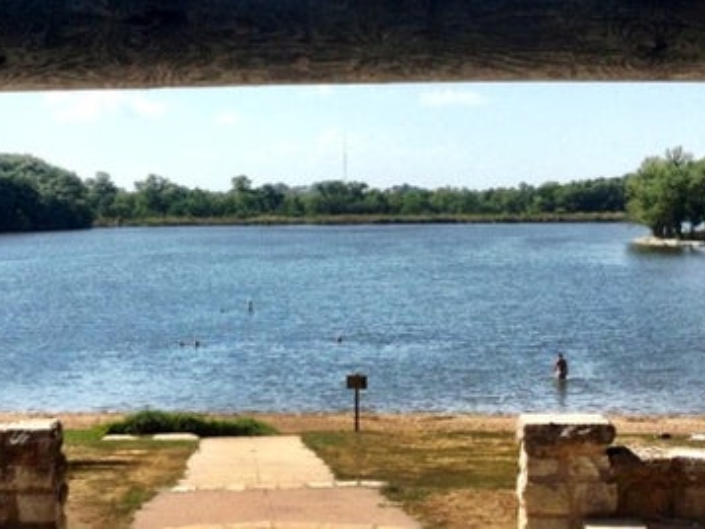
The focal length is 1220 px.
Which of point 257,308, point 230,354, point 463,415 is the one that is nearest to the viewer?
point 463,415

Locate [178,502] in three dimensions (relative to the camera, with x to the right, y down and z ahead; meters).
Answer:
(-2.25, 3.09, 15.77)

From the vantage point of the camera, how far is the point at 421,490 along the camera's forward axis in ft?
55.4

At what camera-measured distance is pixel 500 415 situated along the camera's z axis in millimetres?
36608

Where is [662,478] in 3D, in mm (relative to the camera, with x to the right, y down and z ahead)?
(3213, 2222, 12687)

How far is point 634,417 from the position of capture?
3573cm

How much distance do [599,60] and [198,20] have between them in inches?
89.8

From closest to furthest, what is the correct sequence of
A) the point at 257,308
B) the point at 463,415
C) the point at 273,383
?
the point at 463,415 → the point at 273,383 → the point at 257,308

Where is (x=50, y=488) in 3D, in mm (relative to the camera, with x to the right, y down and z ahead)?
(-3139, 2328, 12607)

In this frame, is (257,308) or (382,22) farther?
(257,308)

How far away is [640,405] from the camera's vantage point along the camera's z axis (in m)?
39.6

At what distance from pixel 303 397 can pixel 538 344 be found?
18.6 meters

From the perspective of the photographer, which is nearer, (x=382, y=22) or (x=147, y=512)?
(x=382, y=22)

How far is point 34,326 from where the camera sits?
69.0 meters

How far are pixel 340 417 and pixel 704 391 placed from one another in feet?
49.0

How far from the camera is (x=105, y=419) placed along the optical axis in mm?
32989

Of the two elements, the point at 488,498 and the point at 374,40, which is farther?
the point at 488,498

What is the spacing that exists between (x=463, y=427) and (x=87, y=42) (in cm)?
2586

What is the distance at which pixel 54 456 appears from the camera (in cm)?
1265

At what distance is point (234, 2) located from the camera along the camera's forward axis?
6.81 m

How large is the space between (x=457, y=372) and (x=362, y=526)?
33.8 meters

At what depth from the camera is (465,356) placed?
5249 centimetres

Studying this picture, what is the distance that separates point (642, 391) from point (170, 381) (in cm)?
1771
